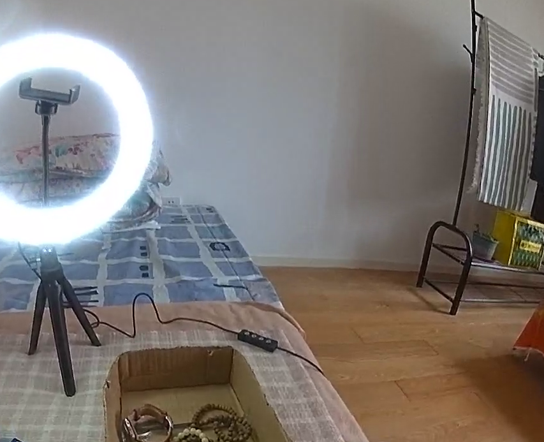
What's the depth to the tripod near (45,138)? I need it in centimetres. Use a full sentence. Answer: From where the picture was taken, the tripod near (45,138) is about 41.4 cm away.
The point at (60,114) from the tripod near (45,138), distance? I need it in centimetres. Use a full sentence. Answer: The Euclidean distance from the point at (60,114) to the tripod near (45,138) measures 130.1 cm.
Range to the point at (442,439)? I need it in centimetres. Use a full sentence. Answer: The camera is separated from the point at (442,439) by 89.7 cm.
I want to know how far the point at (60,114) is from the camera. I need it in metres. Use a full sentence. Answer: The point at (60,114) lies at roughly 1.494 m from the camera.
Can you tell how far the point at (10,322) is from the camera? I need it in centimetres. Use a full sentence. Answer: From where the picture was taken, the point at (10,322) is about 59.8 cm away.
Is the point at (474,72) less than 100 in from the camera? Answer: Yes
